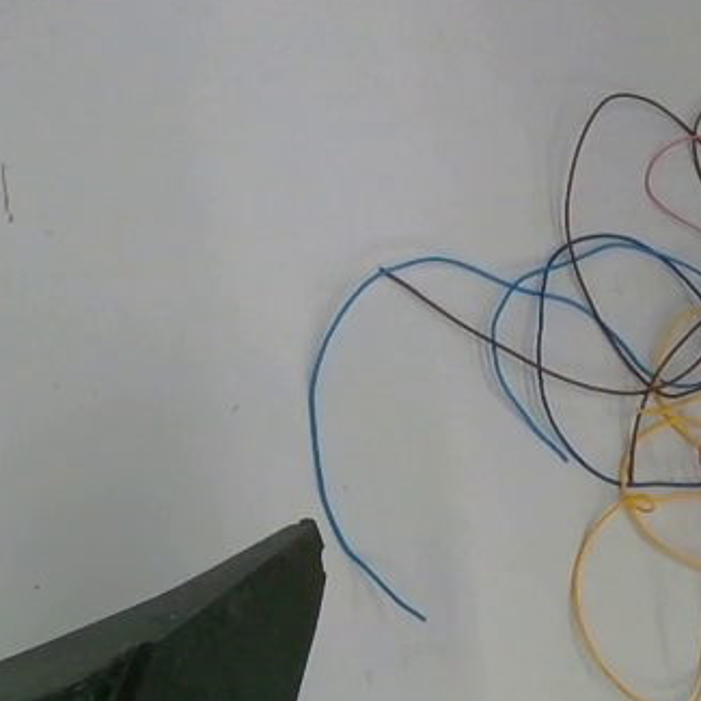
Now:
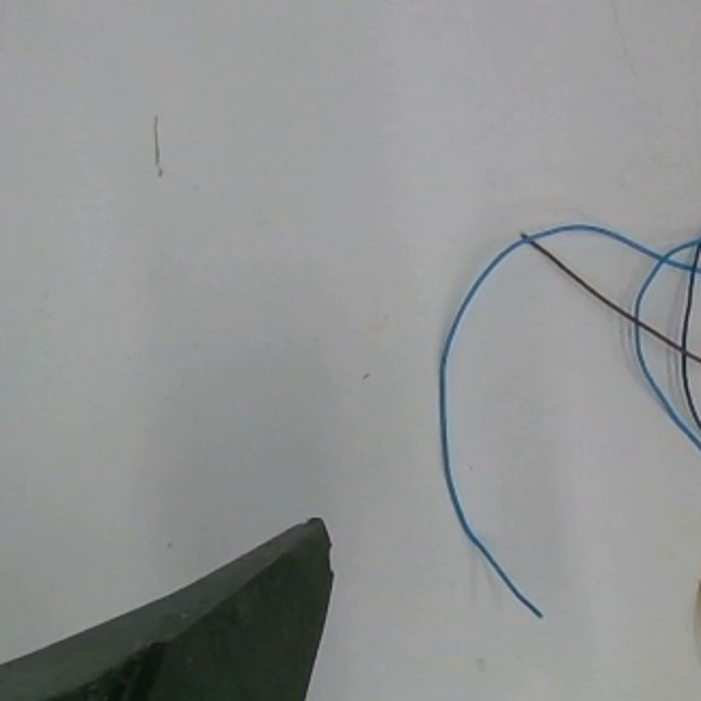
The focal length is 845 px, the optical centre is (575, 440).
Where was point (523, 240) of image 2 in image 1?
[380, 273]
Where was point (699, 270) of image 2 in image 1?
[547, 295]
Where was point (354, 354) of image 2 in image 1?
[222, 386]
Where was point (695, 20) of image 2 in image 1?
[526, 75]
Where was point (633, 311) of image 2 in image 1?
[489, 334]
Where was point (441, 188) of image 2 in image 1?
[299, 227]
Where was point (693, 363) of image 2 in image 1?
[549, 378]
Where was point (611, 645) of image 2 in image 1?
[494, 647]
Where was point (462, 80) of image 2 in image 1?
[313, 128]
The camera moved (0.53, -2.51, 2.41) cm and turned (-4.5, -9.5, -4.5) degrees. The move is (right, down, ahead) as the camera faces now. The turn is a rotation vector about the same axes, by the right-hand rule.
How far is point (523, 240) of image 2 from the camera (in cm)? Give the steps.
In image 1: (380, 273)
Lens distortion: small
With the camera's turn undone = (380, 273) rotated by (4.5, 9.5, 4.5) degrees = (537, 198)
Disparity in y = 198 - 240 = -42 px
Pixels from centre = 198 - 440 = -242 px
Depth = (focal length * move down - pixels from centre * move ahead) / disparity = (845 * (-2.51) - (-242) * 2.41) / (-42) = (-2120.95 - (-583.22)) / (-42) = -1537.73 / (-42) = 36.6 cm
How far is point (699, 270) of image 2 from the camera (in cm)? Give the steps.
In image 1: (547, 295)
Lens distortion: small
With the camera's turn undone = (547, 295) rotated by (4.5, 9.5, 4.5) degrees = (703, 228)
Disparity in y = 228 - 270 = -42 px
Pixels from centre = 228 - 440 = -212 px
Depth = (focal length * move down - pixels from centre * move ahead) / disparity = (845 * (-2.51) - (-212) * 2.41) / (-42) = (-2120.95 - (-510.92)) / (-42) = -1610.03 / (-42) = 38.3 cm
